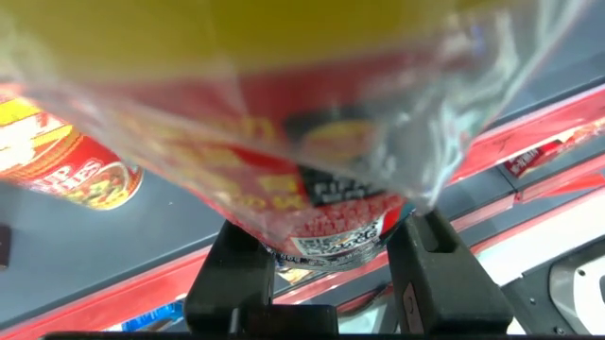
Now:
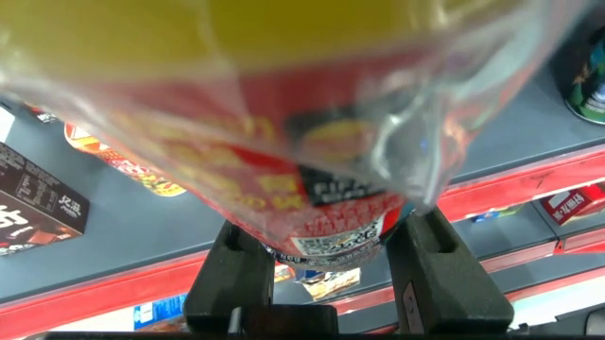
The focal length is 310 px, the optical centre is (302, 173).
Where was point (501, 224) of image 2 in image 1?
[464, 183]
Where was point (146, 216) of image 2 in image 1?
[83, 236]
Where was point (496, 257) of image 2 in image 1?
[464, 216]
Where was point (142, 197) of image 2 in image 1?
[75, 214]
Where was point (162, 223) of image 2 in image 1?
[103, 241]
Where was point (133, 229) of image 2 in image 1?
[70, 252]
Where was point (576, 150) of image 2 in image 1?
[534, 109]
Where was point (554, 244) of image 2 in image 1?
[513, 196]
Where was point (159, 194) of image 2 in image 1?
[95, 208]
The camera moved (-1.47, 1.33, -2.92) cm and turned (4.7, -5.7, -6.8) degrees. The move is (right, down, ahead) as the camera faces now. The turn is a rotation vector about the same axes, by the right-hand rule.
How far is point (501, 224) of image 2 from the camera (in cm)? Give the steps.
Match in image 1: (464, 183)
Lens distortion: small
Corrected for the turn = (464, 183) rotated by (-4.7, 5.7, 6.8) degrees = (503, 232)
Shift in y = 232 - 224 = 8 px, too small to triangulate
Depth by eye: about 65.5 cm
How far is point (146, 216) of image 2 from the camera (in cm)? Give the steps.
Match in image 1: (83, 236)
Lens distortion: small
Corrected for the turn = (83, 236) rotated by (-4.7, 5.7, 6.8) degrees = (116, 234)
Shift in x = 116 - 146 = -30 px
Pixels from centre = 116 - 302 = -186 px
Depth = (focal length * move right - pixels from centre * move ahead) / shift = (310 * (-1.47) - (-186) * (-2.92)) / (-30) = (-455.7 - 543.12) / (-30) = -998.82 / (-30) = 33.3 cm
